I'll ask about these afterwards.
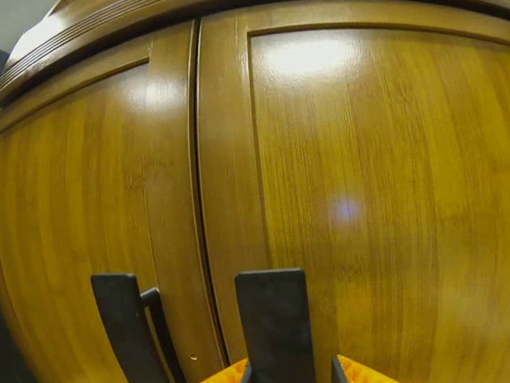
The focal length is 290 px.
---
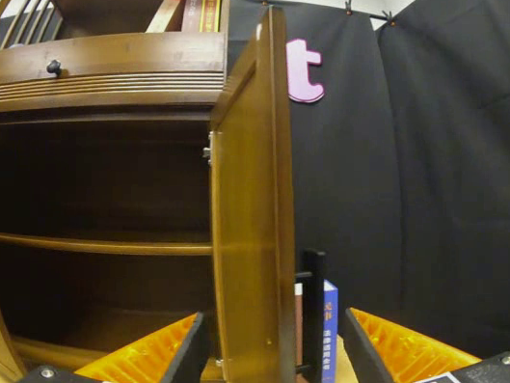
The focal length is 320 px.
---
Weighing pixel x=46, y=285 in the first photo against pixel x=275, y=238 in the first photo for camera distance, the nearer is pixel x=275, y=238 in the first photo.
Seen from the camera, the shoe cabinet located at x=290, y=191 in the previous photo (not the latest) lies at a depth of 14.8 centimeters.
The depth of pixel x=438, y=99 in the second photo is 83.9 centimeters.
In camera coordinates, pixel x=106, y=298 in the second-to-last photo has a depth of 12.7 centimeters.
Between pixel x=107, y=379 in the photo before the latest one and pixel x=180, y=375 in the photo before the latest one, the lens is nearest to pixel x=180, y=375 in the photo before the latest one.
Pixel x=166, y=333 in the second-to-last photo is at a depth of 15.3 centimeters.
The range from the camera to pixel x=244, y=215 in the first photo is 15.1 centimeters.
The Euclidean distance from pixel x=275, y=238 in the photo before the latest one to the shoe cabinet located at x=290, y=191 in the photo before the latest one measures 2.9 centimeters.
